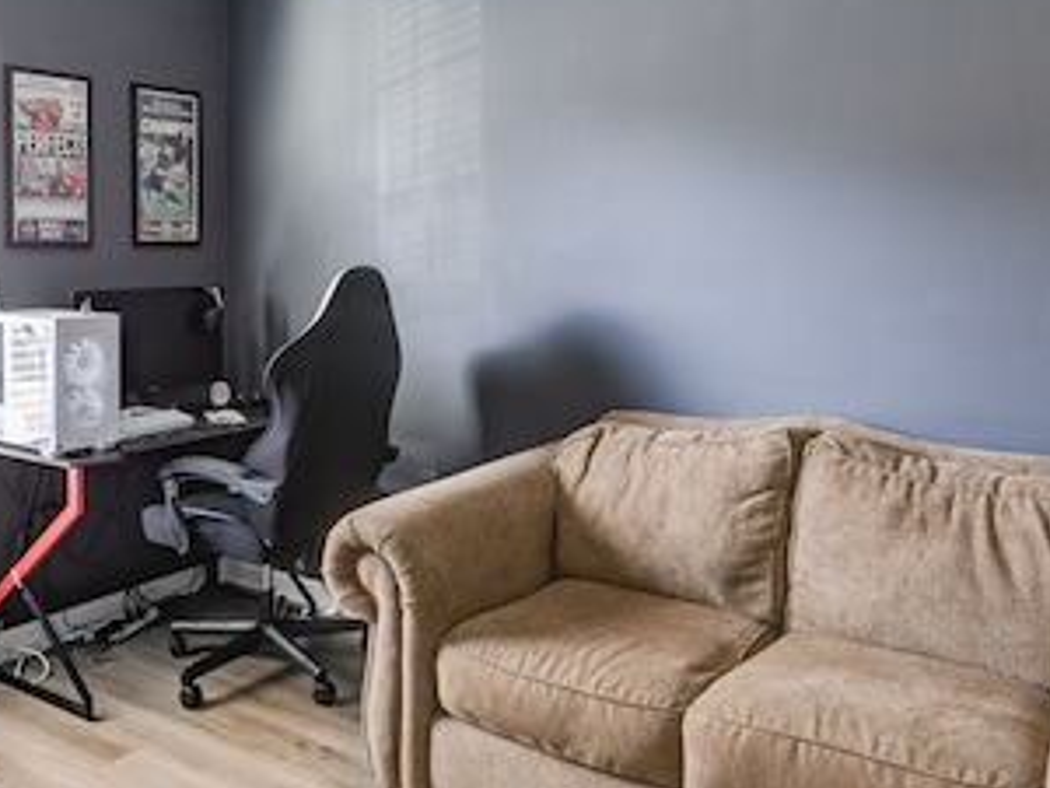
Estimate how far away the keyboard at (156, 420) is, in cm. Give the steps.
Edge pixels: (118, 422), (196, 422)
True size ~ 23.7 cm
Size in pixels = 196 - 118 = 78 px
Focal length ~ 990 px
Distance from the camera = focal length * true size / size in pixels = 990 * 23.7 / 78 = 300.8 cm
